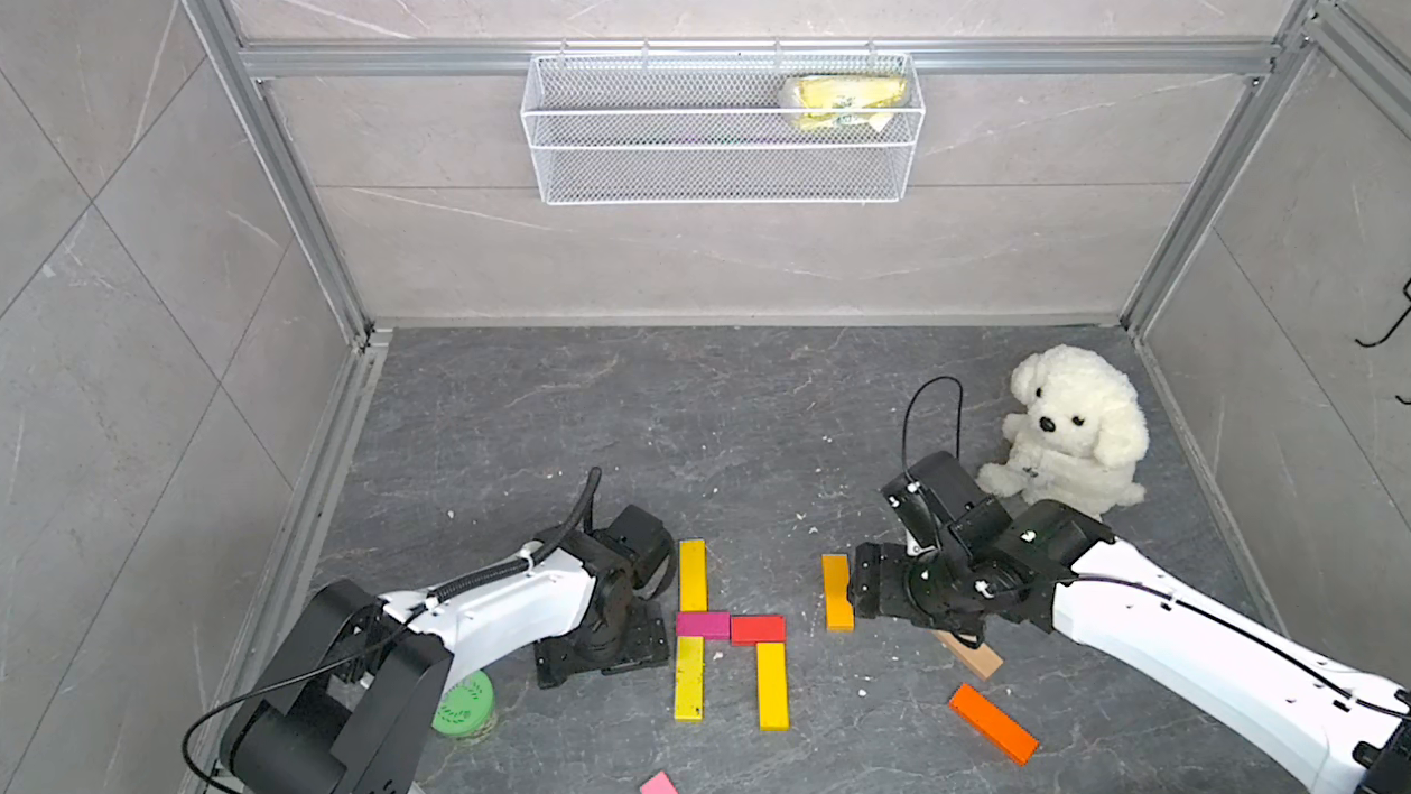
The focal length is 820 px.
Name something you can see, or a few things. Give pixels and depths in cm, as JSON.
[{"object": "red block", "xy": [746, 630], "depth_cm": 91.9}, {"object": "magenta block", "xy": [715, 622], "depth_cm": 92.6}, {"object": "pink block", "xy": [658, 792], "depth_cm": 80.9}]
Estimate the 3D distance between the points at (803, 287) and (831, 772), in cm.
67.3
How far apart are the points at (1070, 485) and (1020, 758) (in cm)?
31.9
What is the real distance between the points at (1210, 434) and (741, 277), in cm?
68.5
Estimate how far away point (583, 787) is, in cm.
82.4
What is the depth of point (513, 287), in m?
1.233
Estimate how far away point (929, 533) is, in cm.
64.7
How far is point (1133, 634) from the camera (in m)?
0.515
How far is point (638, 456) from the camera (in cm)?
108.2
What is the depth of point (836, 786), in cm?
82.4
